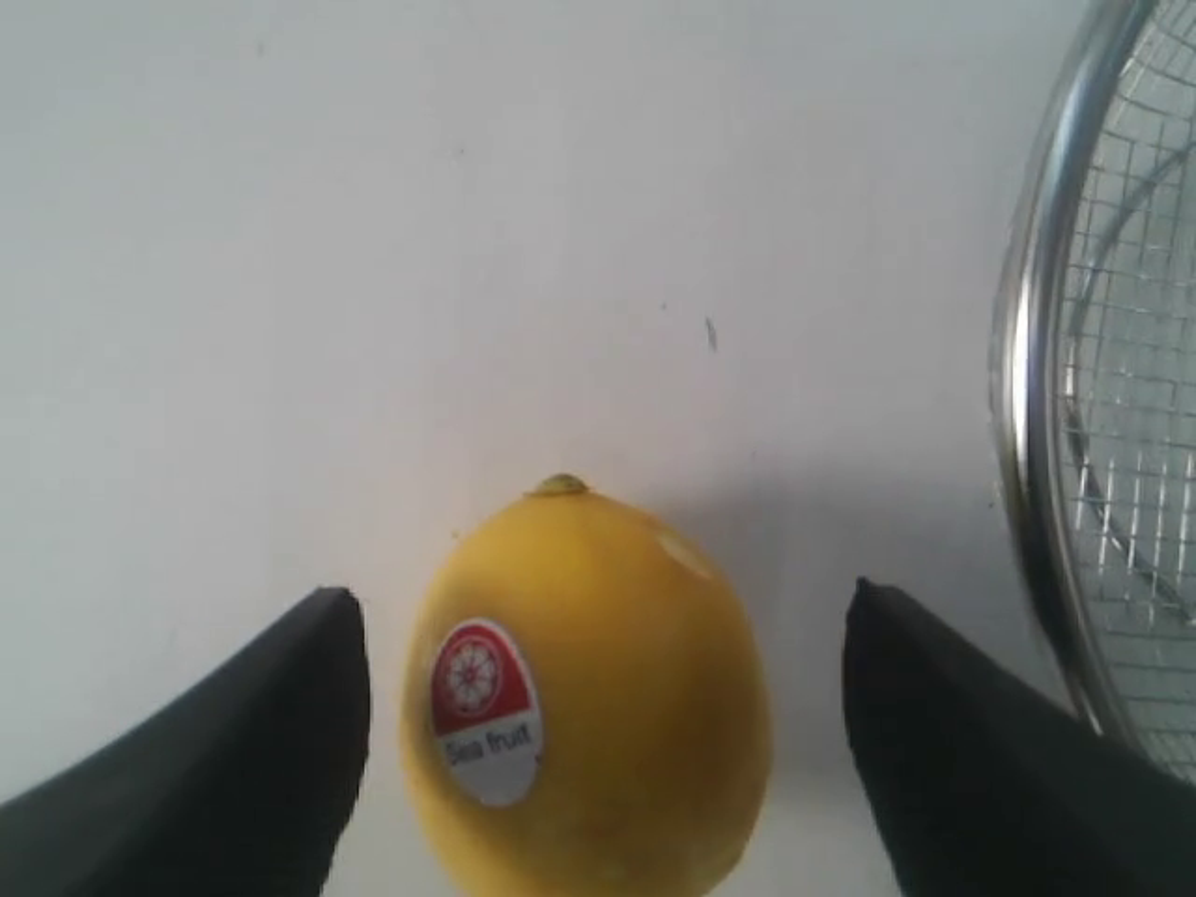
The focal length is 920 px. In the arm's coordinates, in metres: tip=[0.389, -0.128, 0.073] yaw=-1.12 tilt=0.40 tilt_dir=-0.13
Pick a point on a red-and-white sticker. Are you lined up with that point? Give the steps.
Red-and-white sticker: pixel (488, 727)
Spot straight below the gripper: (601, 643)
Gap right in the picture ≈ -0.015 m
Gap up in the picture ≈ -0.010 m
Picture right, in the arm's axes = (cos(yaw), sin(yaw)) = (cos(-1.12), sin(-1.12)) = (0.436, -0.900)
Picture up, in the arm's axes = (-sin(yaw), cos(yaw)) = (0.900, 0.436)
Move = gap right * picture right + gap up * picture up = -0.015 * (0.436, -0.900) + (-0.010) * (0.900, 0.436) = (-0.016, 0.009) m
Target = tip + move = (0.389, -0.128) + (-0.016, 0.009) = (0.373, -0.119) m
Distance to move = sqrt((-0.016)^2 + 0.009^2) = 0.018 m
Lined up (within 0.02 m)? 0.018 < 0.02, so yes
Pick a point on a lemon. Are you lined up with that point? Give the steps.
Lemon: pixel (587, 733)
Spot straight below the gripper: (601, 643)
Gap right in the picture ≈ -0.003 m
Gap up in the picture ≈ -0.011 m
Picture right, in the arm's axes = (cos(yaw), sin(yaw)) = (cos(-1.12), sin(-1.12)) = (0.436, -0.900)
Picture up, in the arm's axes = (-sin(yaw), cos(yaw)) = (0.900, 0.436)
Move = gap right * picture right + gap up * picture up = -0.003 * (0.436, -0.900) + (-0.011) * (0.900, 0.436) = (-0.011, -0.002) m
Target = tip + move = (0.389, -0.128) + (-0.011, -0.002) = (0.378, -0.130) m
Distance to move = sqrt((-0.011)^2 + (-0.002)^2) = 0.011 m
Lined up (within 0.02 m)? 0.011 < 0.02, so yes
